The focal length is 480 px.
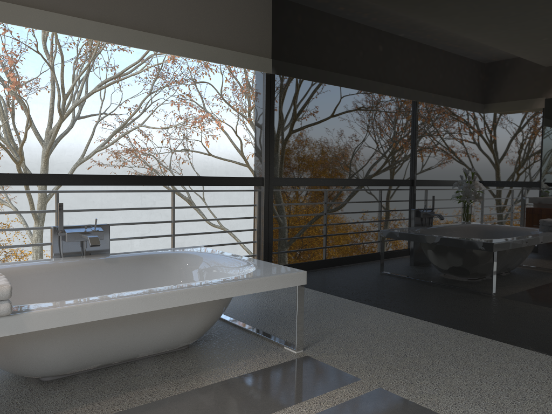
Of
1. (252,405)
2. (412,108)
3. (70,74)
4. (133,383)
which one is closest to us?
(252,405)

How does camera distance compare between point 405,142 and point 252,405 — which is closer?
point 252,405

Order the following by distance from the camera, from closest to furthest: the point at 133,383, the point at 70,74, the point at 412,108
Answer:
1. the point at 133,383
2. the point at 412,108
3. the point at 70,74

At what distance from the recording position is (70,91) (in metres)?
15.5

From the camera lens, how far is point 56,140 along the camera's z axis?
1627 centimetres

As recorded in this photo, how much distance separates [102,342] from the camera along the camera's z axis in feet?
8.08

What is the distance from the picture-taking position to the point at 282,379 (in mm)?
2562

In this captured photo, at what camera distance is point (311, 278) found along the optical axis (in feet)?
15.2

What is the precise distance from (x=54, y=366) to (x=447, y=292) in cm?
262

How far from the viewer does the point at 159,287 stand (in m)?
2.46

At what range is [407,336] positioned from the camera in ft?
10.8

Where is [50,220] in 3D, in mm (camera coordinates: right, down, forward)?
(-2433, 200, 5154)

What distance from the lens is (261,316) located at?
371 cm

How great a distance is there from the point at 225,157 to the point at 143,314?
451 centimetres

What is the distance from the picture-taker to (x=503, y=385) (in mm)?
2522

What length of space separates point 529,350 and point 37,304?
2884 mm

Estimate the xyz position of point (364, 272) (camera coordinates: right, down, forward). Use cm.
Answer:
(76, 61, 412)

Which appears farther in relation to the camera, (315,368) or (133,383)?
(315,368)

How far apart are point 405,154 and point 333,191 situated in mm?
834

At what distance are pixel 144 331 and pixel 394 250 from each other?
213 centimetres

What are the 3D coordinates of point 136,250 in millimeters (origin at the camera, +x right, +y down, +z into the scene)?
(-1682, 579, 5747)

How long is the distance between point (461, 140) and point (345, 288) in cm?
166

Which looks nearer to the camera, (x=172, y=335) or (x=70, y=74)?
(x=172, y=335)
